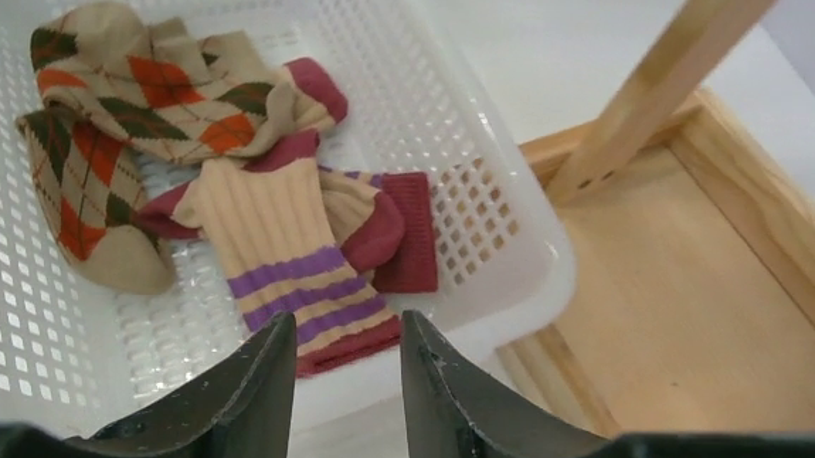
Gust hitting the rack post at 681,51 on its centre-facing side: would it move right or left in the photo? Right.
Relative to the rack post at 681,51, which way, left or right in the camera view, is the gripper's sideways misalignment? Left.
